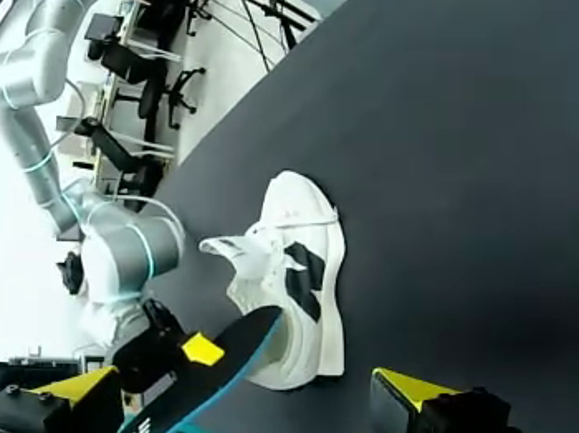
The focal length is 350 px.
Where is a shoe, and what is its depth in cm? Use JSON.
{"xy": [288, 258], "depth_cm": 41.6}
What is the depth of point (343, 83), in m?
0.46
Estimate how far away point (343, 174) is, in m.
0.45
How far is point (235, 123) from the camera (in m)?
0.72
